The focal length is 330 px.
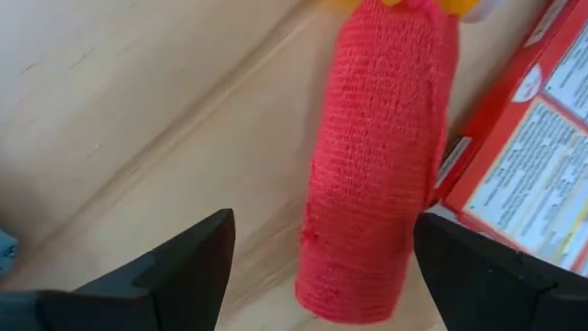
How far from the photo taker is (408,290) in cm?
15.9

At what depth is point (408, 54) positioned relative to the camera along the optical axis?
105 mm

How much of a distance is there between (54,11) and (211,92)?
0.240ft

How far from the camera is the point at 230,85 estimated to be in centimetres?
14.5

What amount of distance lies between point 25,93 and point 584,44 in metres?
0.232

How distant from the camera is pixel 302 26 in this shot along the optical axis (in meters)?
0.145

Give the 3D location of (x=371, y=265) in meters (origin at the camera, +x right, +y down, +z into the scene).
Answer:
(0.027, 0.035, 0.112)

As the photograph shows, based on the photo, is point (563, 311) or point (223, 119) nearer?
point (563, 311)

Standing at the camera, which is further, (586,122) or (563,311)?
(586,122)

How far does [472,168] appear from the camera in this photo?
0.423ft

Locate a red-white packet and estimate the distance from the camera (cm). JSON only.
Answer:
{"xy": [546, 154], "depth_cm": 13.0}

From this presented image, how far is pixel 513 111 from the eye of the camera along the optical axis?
12.8 cm

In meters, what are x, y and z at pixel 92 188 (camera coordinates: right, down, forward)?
(-0.091, 0.010, 0.146)

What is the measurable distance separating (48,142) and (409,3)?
0.156 meters

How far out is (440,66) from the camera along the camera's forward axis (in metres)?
0.105

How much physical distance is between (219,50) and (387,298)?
12.1 cm

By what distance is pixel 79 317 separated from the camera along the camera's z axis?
0.134 feet

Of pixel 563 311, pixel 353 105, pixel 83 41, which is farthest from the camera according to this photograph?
pixel 83 41

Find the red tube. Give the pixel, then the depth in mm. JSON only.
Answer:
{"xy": [378, 154], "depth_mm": 108}
